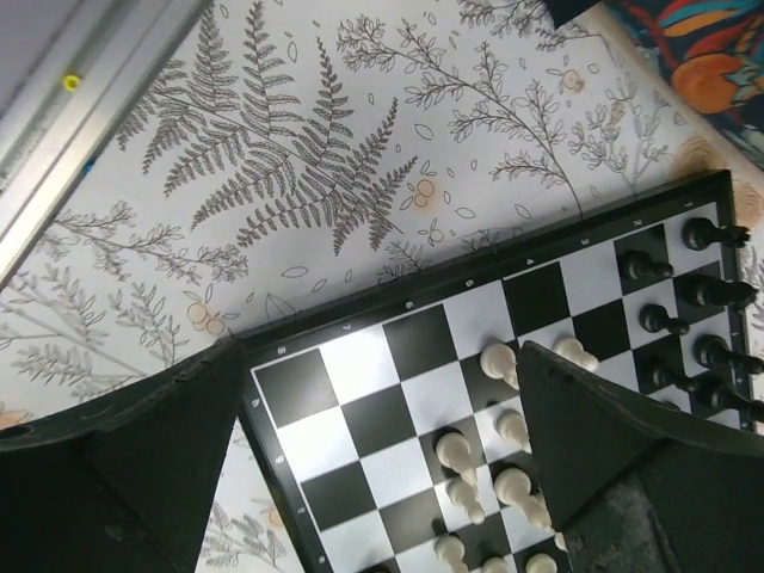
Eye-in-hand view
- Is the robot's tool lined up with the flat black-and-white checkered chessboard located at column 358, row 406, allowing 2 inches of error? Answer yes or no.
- No
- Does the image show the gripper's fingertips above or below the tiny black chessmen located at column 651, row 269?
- Below
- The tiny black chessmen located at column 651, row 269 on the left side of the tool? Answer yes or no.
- No
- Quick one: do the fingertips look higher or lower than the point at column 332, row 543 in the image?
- Higher
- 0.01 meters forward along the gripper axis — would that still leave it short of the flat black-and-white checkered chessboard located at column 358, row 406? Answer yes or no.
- Yes
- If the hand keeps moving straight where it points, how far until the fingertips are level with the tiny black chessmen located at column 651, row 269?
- 78 millimeters
